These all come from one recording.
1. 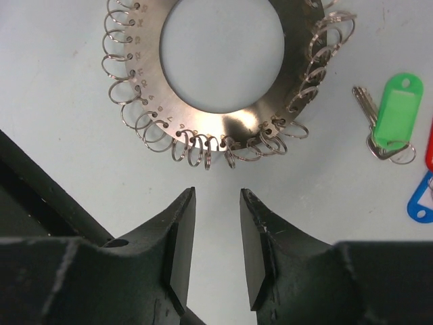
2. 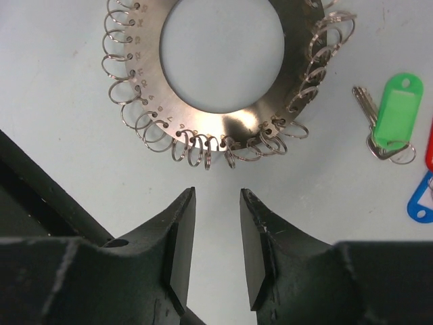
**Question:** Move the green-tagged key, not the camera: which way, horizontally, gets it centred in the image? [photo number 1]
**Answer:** left

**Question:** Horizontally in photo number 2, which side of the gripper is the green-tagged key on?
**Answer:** right

